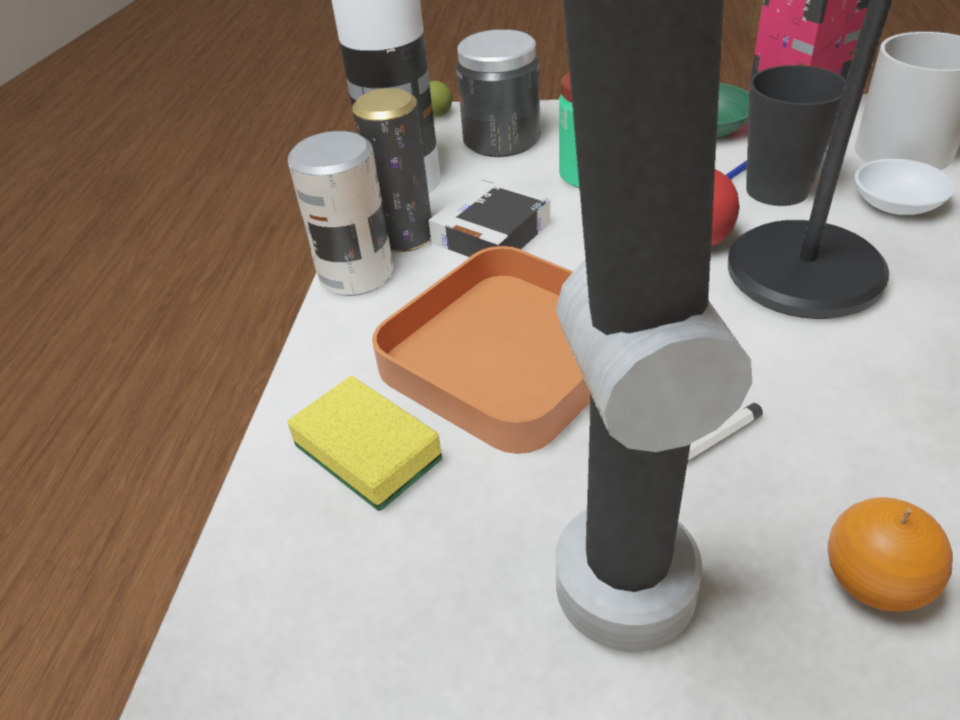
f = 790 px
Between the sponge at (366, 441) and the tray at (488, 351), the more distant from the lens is the tray.
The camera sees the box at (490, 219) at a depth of 70.1 cm.
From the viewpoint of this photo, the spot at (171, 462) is 147.6 cm away.
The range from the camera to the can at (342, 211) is 61.8 cm.
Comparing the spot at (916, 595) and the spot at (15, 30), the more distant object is the spot at (15, 30).
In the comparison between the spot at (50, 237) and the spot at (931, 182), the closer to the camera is the spot at (931, 182).
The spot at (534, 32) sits 293.6 cm from the camera.
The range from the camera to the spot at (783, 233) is 66.9 cm.
